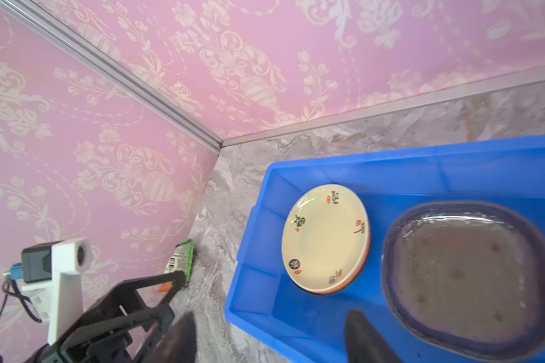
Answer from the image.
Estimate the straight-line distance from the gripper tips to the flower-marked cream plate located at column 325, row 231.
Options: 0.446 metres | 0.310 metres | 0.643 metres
0.310 metres
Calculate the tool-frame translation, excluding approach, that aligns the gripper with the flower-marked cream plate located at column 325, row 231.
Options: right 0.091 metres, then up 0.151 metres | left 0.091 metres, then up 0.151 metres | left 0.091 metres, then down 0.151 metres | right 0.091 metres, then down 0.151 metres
right 0.091 metres, then down 0.151 metres
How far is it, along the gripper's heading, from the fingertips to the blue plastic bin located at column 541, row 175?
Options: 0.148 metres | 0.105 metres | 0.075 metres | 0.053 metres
0.148 metres
